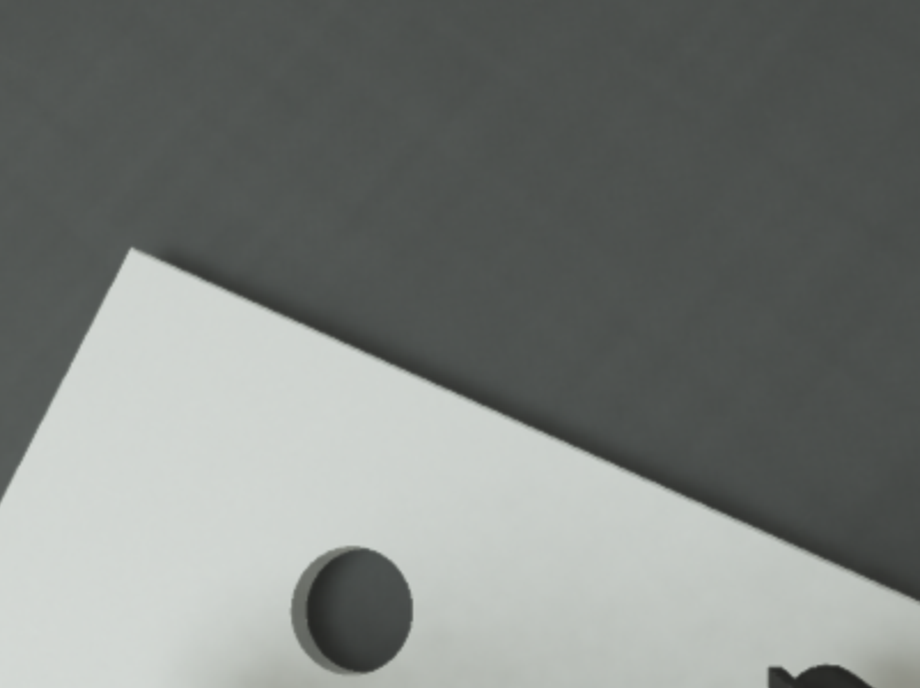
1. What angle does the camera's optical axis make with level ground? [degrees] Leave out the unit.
75
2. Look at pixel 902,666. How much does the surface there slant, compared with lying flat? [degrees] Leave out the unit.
0
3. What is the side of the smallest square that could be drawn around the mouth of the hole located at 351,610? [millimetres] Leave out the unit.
18
